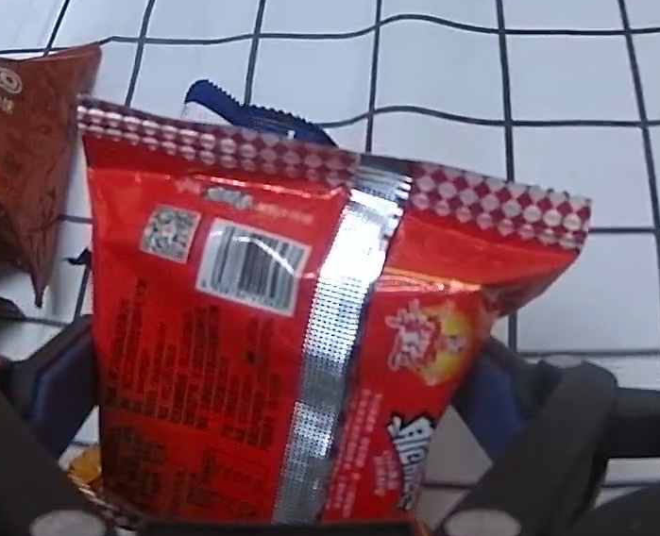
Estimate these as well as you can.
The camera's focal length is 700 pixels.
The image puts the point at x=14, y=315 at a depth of 22.2 cm.
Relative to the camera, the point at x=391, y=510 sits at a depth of 12.1 cm.
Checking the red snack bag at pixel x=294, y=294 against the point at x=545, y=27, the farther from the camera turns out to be the point at x=545, y=27.
